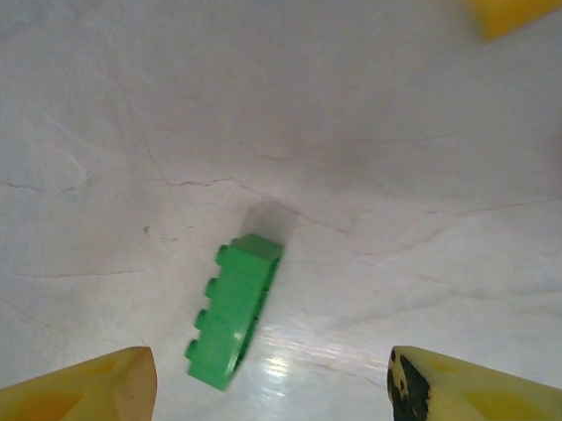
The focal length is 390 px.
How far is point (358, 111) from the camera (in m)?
0.170
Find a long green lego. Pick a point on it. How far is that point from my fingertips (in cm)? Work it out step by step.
Where the fingertips would meet: pixel (270, 367), depth ≈ 9.3 cm
Long green lego: pixel (234, 311), depth ≈ 16.3 cm
Forward = object depth - fingertip depth = 16.3 - 9.3 = 7.0 cm
Right of the fingertips ≈ -1.4 cm
Down from the fingertips ≈ 0.3 cm
Distance = √(forward² + right² + down²) = √(7.0² + (-1.4)² + 0.3²) = 7.1 cm
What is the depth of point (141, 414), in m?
0.084
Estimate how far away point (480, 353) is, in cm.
17.1
